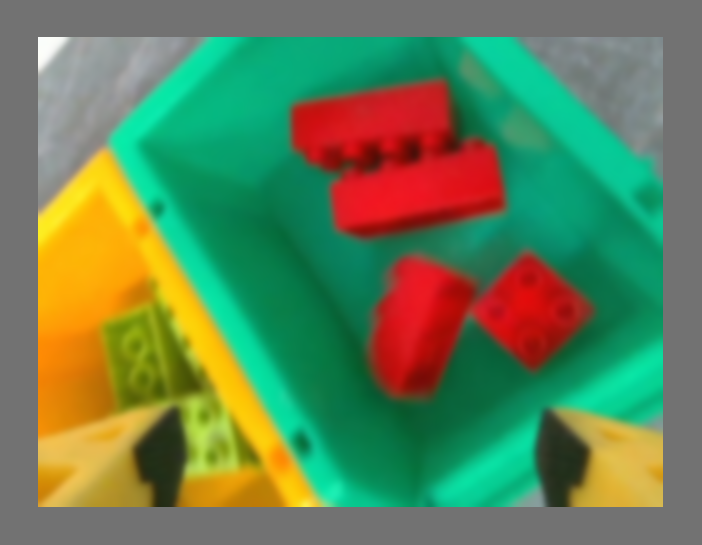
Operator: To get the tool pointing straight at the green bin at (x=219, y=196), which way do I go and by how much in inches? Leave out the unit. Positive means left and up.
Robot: 2.2, 0.1
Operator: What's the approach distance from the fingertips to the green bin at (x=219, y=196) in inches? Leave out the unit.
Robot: 4.6
